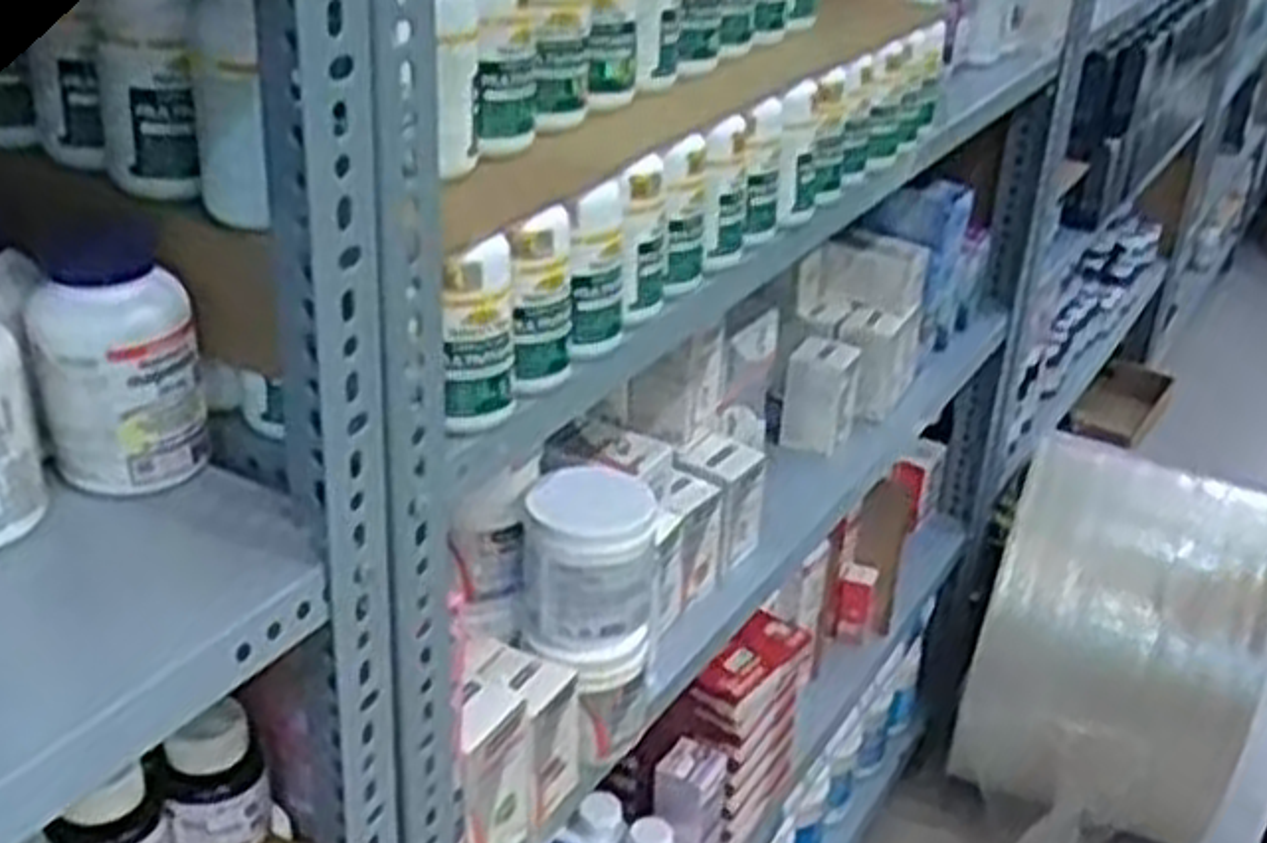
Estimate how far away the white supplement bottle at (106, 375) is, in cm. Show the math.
Edges: (92, 231), (148, 495)
Actual size: about 12.4 cm
Size in pixels = sqrt((148 - 92)^2 + (495 - 231)^2) = 270 px
Focal length: about 1450 px
Depth = focal length * actual size / size in pixels = 1450 * 12.4 / 270 = 66.6 cm
